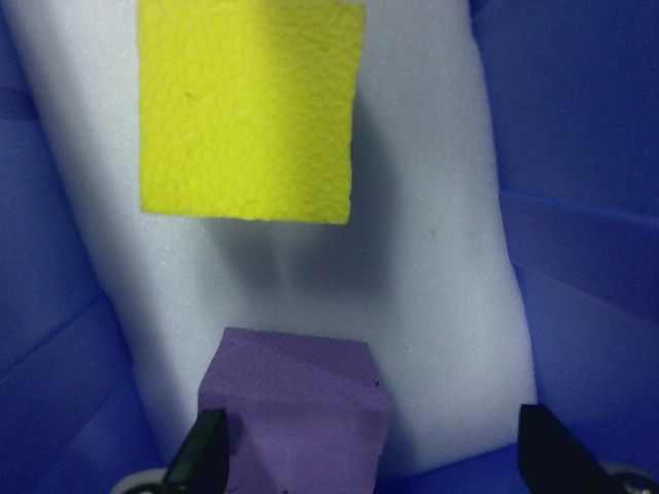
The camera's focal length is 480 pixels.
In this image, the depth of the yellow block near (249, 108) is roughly 0.128 metres.
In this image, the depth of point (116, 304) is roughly 0.202 metres.
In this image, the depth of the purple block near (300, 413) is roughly 0.154 metres.
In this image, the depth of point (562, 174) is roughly 0.157 metres.
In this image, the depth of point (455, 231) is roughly 0.207 metres.
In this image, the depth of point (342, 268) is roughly 0.207 metres.
